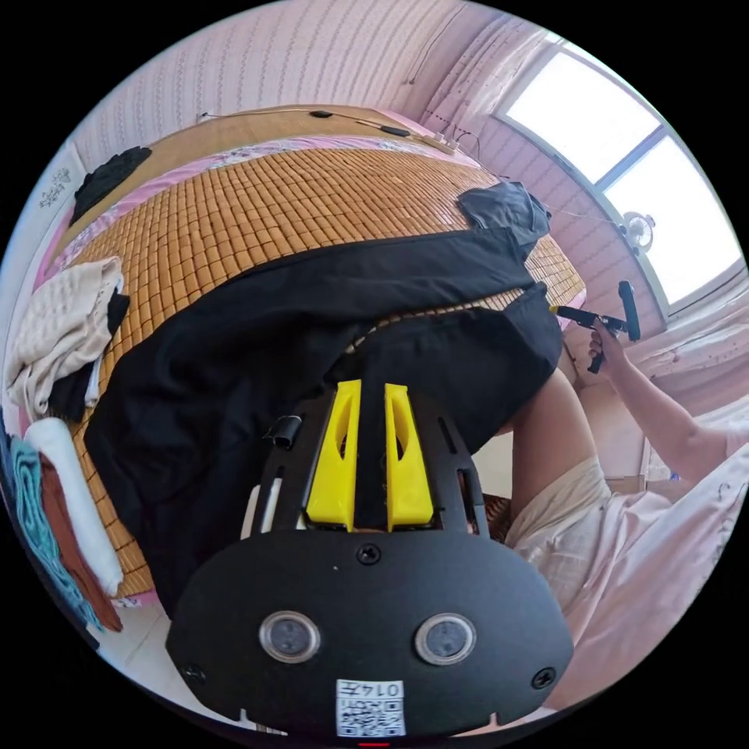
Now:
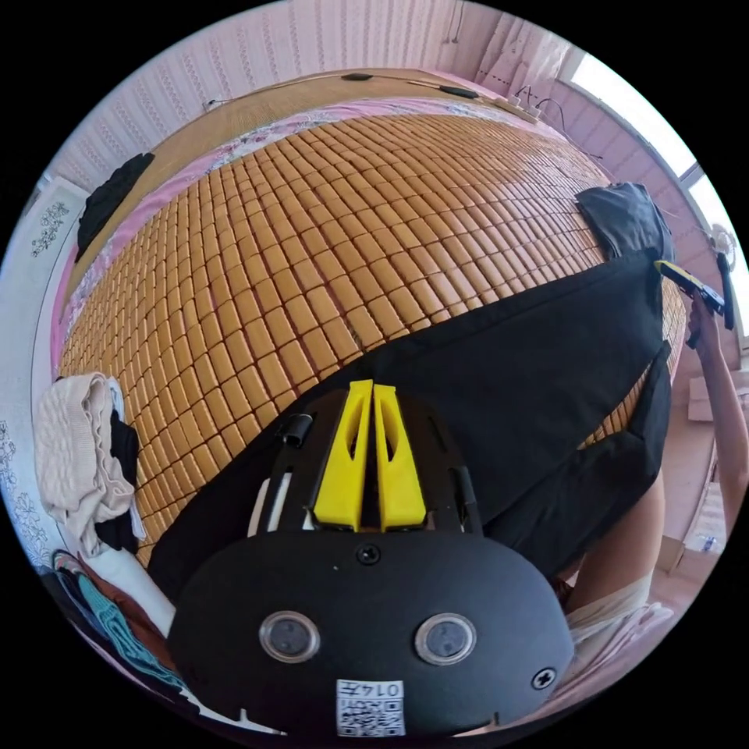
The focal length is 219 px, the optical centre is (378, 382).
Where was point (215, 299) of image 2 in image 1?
[213, 229]
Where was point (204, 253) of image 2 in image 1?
[207, 210]
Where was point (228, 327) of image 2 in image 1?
[220, 240]
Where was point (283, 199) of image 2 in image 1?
[259, 189]
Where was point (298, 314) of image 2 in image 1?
[261, 236]
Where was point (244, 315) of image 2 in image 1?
[230, 236]
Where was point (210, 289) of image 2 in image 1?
[210, 225]
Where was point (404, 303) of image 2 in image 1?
[318, 235]
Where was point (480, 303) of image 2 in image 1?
[361, 238]
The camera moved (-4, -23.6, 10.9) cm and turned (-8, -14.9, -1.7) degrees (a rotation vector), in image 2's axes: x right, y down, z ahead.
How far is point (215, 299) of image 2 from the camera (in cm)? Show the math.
Same point in image 1: (213, 229)
Lens distortion: too large to triangulate
Depth by eye ≈ 18.8 cm
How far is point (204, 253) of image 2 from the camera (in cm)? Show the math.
Same point in image 1: (207, 210)
Lens distortion: too large to triangulate
Depth by eye ≈ 19.2 cm
